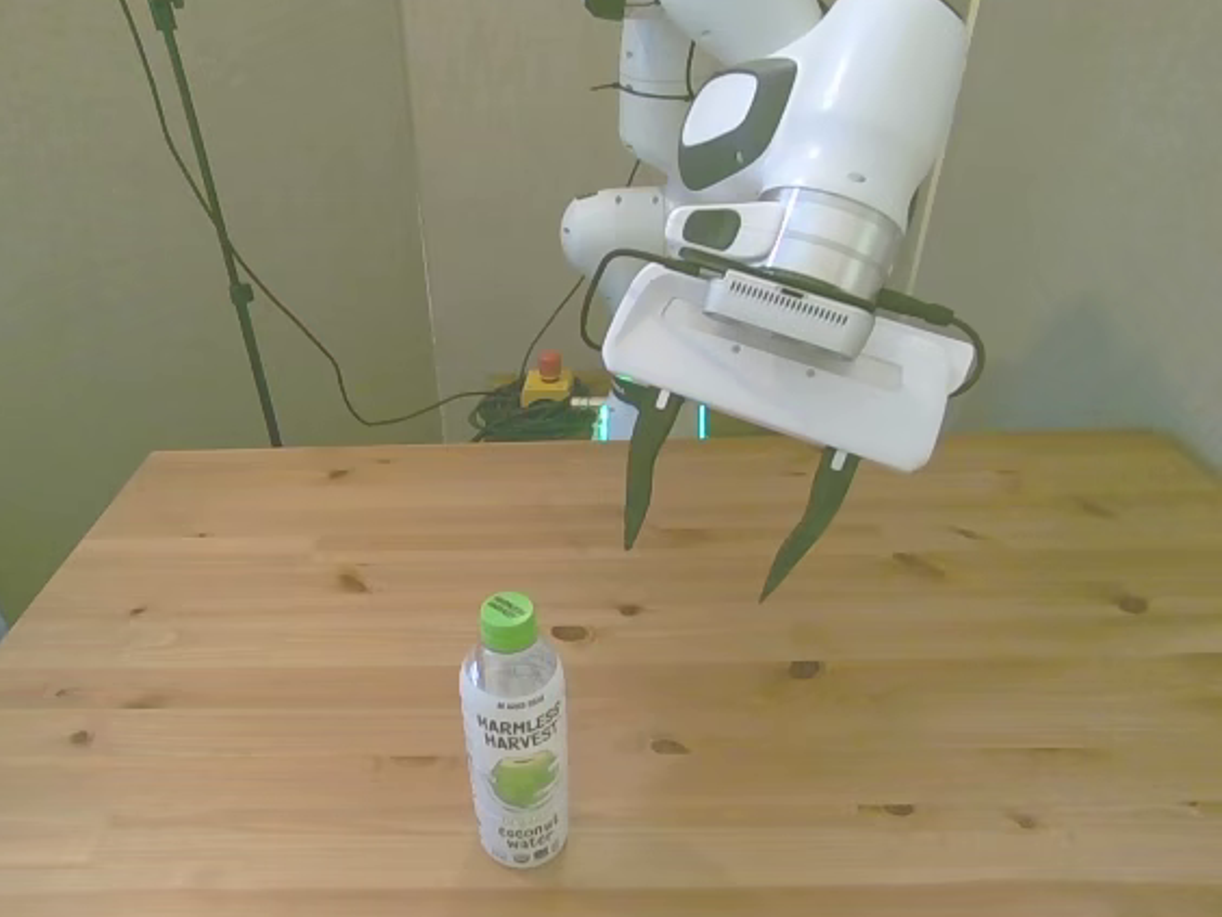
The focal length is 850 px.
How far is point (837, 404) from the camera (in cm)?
48.1
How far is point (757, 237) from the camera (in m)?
0.475
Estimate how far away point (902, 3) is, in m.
0.452
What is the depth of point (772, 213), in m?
0.473
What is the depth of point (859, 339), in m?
0.478
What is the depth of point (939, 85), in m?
0.455
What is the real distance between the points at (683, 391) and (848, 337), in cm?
9.6
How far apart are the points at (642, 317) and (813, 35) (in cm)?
18.7
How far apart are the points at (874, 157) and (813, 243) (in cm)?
5.5
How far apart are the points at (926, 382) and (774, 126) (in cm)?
17.3
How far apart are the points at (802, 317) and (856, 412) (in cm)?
6.2
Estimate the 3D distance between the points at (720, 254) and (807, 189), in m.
0.056
